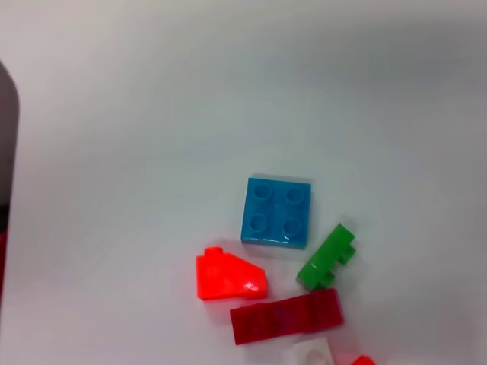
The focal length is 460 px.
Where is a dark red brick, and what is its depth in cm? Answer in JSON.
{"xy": [287, 315], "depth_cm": 20.3}
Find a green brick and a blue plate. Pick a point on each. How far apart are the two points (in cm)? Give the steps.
Green brick: at (327, 256), depth ~ 20.8 cm
Blue plate: at (278, 212), depth ~ 21.9 cm
Offset across the image ~ 2.9 cm
Depth offset = 21.9 - 20.8 = 1.1 cm
Straight-line distance = sqrt(offset across the image**2 + depth offset**2) = sqrt(2.9**2 + 1.1**2) = 3.1 cm
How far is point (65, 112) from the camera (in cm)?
25.3
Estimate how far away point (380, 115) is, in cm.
24.2
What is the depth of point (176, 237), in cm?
22.7
